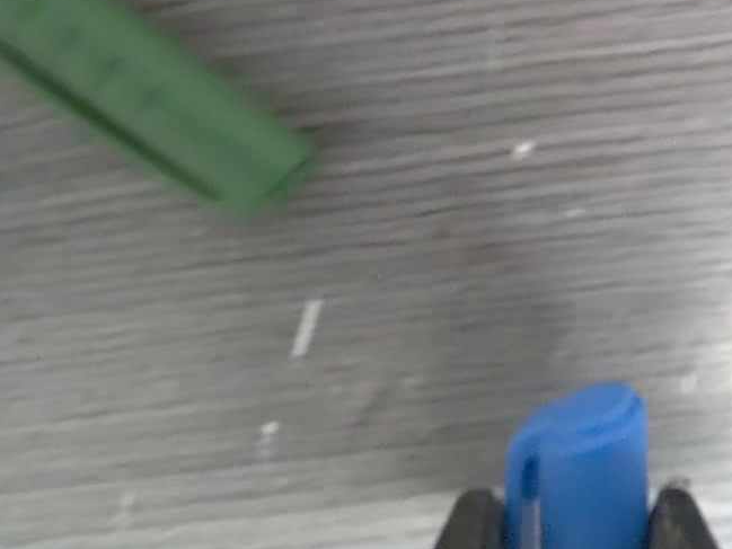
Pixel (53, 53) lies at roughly 4.3 inches from the camera.
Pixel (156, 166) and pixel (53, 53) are 0.7 inches apart.
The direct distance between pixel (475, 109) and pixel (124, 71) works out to 1.8 inches.
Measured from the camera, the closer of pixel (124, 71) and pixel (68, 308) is pixel (124, 71).
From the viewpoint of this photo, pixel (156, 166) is 4.5 inches away.
